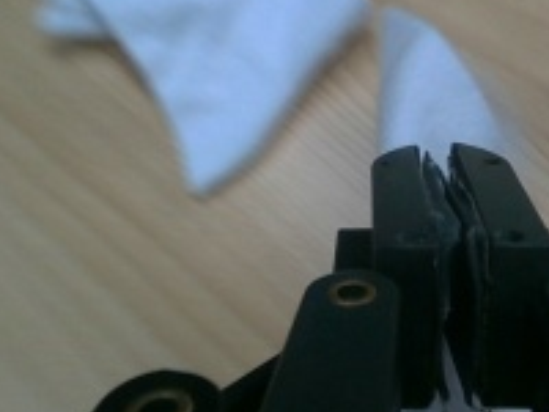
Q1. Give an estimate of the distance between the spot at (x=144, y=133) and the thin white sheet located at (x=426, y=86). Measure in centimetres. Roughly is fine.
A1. 11 cm

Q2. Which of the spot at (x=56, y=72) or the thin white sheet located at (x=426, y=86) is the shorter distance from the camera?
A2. the thin white sheet located at (x=426, y=86)

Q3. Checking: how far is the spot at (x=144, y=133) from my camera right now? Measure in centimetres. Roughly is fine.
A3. 23 cm

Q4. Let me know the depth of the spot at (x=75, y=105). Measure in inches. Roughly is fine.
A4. 10 in

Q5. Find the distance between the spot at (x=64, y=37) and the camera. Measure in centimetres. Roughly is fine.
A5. 26 cm

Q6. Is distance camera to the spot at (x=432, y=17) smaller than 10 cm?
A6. no

